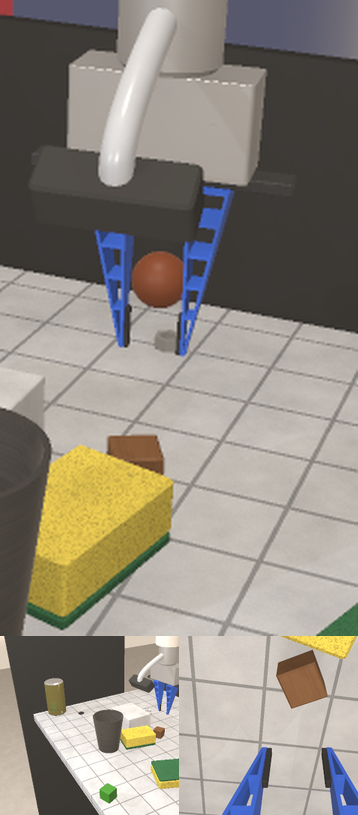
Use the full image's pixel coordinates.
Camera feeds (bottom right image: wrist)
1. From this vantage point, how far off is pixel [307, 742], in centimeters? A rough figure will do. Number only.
22
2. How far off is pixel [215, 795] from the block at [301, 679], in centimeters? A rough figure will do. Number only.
16
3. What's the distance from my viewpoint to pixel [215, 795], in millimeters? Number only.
269
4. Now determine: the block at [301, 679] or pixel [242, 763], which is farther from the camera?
pixel [242, 763]
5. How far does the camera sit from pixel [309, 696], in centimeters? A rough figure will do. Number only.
17
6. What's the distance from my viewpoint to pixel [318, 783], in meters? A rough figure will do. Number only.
0.25
